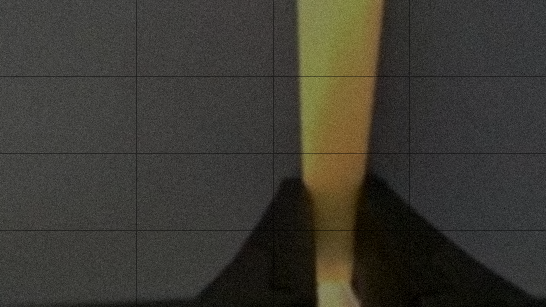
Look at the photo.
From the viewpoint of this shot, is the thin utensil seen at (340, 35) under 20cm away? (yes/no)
yes
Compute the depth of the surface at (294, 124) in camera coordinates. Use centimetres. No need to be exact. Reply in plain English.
I'd say 12cm.
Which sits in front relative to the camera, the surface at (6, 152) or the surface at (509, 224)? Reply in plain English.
Closer: the surface at (509, 224)
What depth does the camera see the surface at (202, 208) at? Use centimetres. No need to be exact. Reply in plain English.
Roughly 13cm.
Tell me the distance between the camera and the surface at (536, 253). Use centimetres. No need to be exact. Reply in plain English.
I'd say 11cm.
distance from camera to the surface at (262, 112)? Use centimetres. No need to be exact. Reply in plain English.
Around 12cm.
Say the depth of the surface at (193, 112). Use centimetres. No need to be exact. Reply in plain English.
12cm from the camera.
